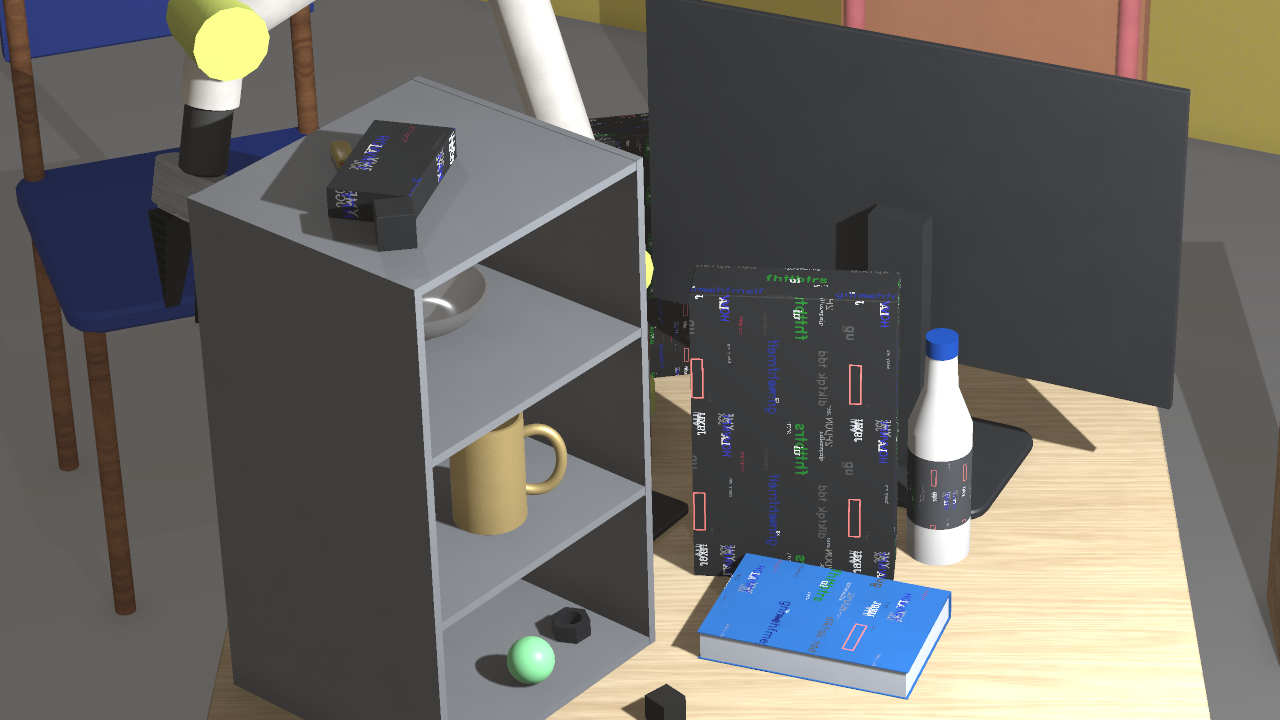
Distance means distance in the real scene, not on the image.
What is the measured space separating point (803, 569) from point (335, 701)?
465 mm

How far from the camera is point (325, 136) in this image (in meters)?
3.206

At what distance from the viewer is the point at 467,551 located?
3.236 metres

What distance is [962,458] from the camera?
135.95 inches

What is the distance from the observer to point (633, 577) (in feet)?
11.093

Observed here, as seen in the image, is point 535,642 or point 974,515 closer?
point 535,642

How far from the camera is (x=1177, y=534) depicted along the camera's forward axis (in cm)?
354.2

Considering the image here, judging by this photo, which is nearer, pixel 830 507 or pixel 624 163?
pixel 624 163

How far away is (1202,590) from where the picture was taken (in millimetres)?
4943

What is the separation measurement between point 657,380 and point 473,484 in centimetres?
60.2

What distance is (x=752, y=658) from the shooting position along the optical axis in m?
3.365

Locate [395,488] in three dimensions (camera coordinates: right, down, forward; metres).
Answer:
(-0.202, 0.106, 3.095)

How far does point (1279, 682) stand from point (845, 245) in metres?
1.435

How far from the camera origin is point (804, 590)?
3423mm

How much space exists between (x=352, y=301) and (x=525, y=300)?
11.24 inches

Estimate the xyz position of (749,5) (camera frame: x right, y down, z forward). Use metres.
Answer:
(0.184, -0.597, 6.315)

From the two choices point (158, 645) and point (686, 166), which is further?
point (158, 645)
